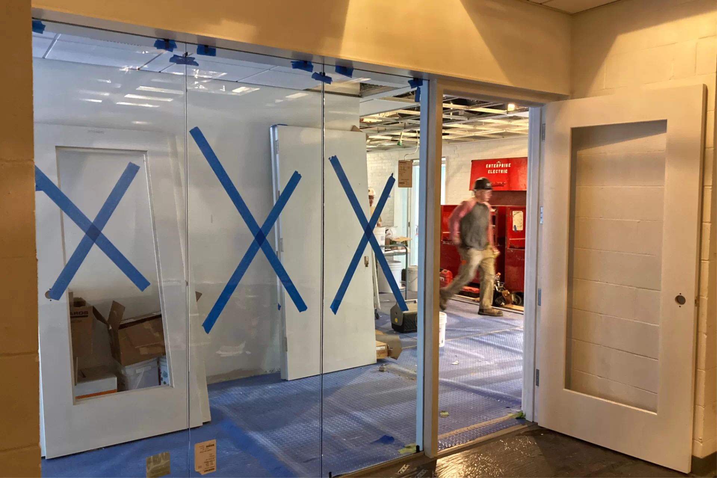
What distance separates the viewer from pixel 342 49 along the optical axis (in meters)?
2.70

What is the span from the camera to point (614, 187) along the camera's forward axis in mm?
3430

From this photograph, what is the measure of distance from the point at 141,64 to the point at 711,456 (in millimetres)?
4027

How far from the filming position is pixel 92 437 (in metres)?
2.86

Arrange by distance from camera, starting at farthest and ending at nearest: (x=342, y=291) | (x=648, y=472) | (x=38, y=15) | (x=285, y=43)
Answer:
(x=342, y=291) → (x=648, y=472) → (x=285, y=43) → (x=38, y=15)

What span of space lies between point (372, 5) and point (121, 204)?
1.69 meters

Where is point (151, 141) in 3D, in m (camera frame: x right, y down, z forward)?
(-1.15, -0.54, 2.97)

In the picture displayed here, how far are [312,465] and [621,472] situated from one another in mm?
1793

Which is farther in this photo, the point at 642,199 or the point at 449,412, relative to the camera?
the point at 449,412

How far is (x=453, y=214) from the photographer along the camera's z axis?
16.5 ft

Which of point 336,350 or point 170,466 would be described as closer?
point 170,466

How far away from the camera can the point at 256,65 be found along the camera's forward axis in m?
3.64

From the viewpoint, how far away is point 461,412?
4.05m

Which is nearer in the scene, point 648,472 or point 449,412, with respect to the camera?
point 648,472

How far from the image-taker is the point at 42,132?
8.68ft

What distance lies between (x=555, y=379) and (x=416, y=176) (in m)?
2.83

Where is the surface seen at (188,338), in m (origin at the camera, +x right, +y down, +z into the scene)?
(-0.93, 0.54, 2.92)

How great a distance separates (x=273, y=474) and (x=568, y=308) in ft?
7.24

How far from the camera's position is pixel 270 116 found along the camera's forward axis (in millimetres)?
3670

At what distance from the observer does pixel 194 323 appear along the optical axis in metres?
2.99

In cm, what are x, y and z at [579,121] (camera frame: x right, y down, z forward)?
(143, -76, 346)

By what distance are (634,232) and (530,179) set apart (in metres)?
0.81

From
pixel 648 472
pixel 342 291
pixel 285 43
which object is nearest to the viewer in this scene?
pixel 285 43
